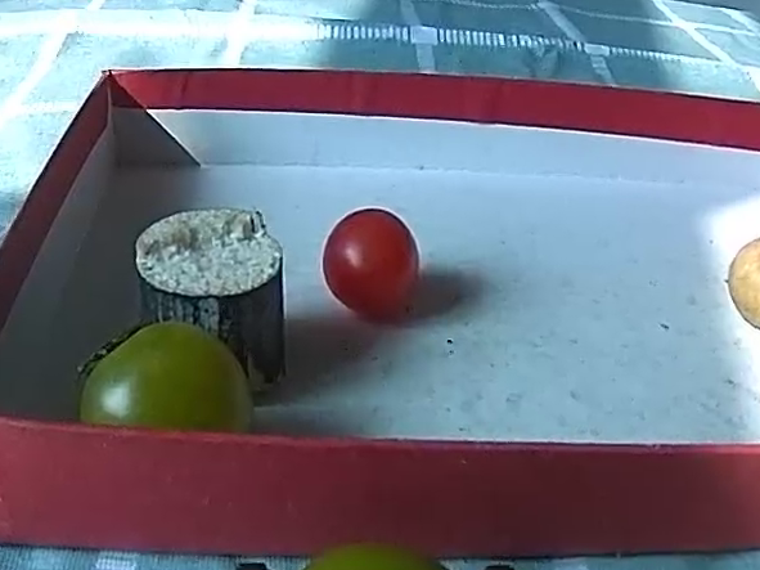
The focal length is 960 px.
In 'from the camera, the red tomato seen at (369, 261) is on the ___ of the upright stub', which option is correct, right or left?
right
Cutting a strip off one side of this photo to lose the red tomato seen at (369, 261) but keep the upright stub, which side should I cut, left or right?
right
